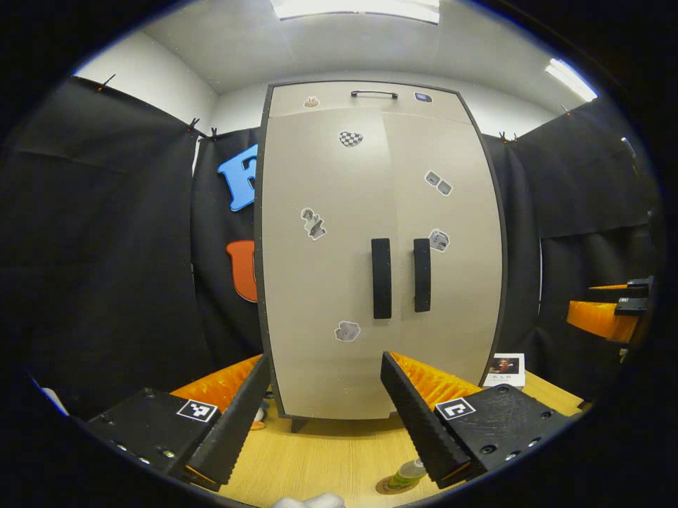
Question: How distant is the tall pale cabinet at [379, 254] from the spot at [279, 375]?
1: 20.4 cm
2: 91.6 cm
3: 55.5 cm
4: 33.6 cm
Answer: 4

Question: How distant is the spot at [471, 189] from the spot at [475, 303]?
1: 92.9 cm
2: 25.5 cm
3: 48.7 cm
4: 177.5 cm
Answer: 2

Question: How distant is the spot at [350, 162] from the spot at [351, 94]?
1: 23.7 cm
2: 38.4 cm
3: 14.6 cm
Answer: 1

Question: How distant is the spot at [428, 377] from the spot at [474, 209]?
1: 57.4 cm
2: 39.5 cm
Answer: 2

Question: Is the spot at [471, 189] out past 17 cm from the camera?
1: Yes
2: No
Answer: 1

Question: Distance to the spot at [350, 162] exceeds distance to the spot at [428, 377] by how much?
1: 56.6 cm
2: 28.8 cm
Answer: 2

